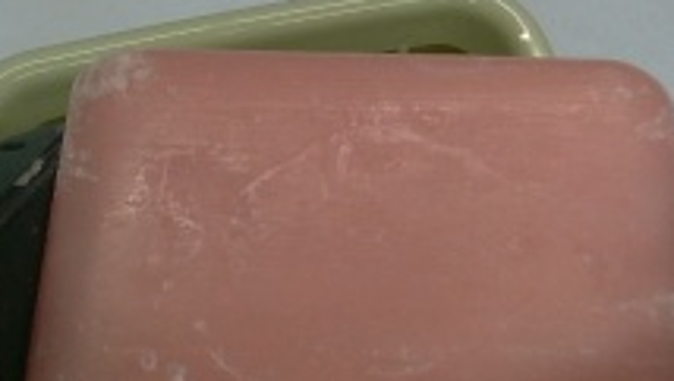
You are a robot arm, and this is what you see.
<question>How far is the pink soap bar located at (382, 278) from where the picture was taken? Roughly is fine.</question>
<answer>About 71 mm</answer>
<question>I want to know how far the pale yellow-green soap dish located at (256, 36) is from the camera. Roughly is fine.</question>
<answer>About 136 mm</answer>
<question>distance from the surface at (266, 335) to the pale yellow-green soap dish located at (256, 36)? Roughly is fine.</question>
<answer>About 83 mm</answer>
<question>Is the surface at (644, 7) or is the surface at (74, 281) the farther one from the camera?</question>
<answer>The surface at (644, 7)</answer>
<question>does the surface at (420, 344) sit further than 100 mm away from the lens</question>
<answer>No</answer>
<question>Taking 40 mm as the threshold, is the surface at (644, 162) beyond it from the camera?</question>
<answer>Yes</answer>
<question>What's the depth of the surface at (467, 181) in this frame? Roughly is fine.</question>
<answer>About 75 mm</answer>
